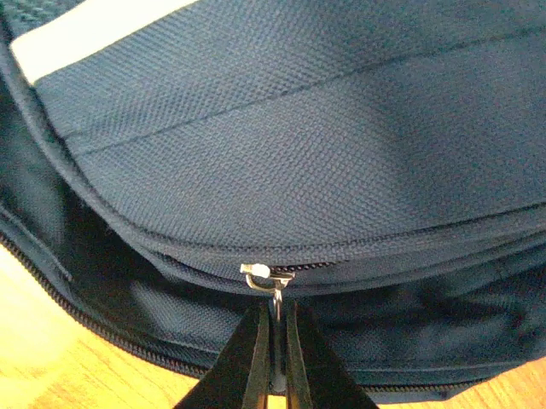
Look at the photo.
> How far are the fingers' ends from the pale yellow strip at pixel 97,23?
It measures 0.090m.
